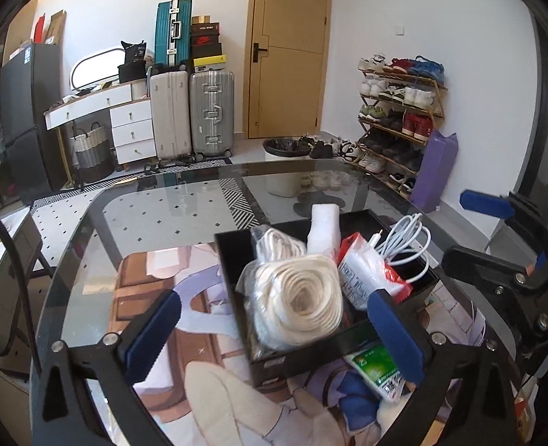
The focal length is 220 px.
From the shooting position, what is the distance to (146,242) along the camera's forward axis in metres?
0.298

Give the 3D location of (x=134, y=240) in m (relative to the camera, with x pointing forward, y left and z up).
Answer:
(0.295, 0.215, -0.026)

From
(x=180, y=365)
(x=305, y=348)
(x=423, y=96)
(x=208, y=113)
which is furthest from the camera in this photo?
(x=208, y=113)

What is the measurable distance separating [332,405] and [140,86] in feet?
6.312

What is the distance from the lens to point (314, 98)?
2.264m

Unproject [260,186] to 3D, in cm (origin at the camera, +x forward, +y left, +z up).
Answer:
(46.9, 2.8, 7.7)

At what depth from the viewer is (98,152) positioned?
53.01 inches

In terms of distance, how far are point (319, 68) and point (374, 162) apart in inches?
52.27

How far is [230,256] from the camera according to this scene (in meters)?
0.199

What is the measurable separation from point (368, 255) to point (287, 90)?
2.436 m

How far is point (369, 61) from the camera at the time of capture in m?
1.268

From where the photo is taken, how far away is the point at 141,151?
4.935 ft

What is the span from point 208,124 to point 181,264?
160.8 centimetres

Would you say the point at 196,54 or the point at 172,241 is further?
the point at 196,54

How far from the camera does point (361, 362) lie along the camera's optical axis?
6.24 inches

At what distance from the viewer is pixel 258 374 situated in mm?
120

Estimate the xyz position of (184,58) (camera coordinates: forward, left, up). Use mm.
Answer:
(1247, 677, 1246)

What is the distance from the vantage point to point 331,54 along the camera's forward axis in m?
1.935

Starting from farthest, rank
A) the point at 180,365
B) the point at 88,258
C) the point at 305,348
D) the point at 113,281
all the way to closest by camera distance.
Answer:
the point at 88,258 → the point at 113,281 → the point at 180,365 → the point at 305,348

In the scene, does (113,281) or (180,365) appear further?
(113,281)

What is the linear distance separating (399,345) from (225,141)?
1858mm

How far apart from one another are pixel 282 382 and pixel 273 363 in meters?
0.063

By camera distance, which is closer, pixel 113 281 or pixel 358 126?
pixel 113 281
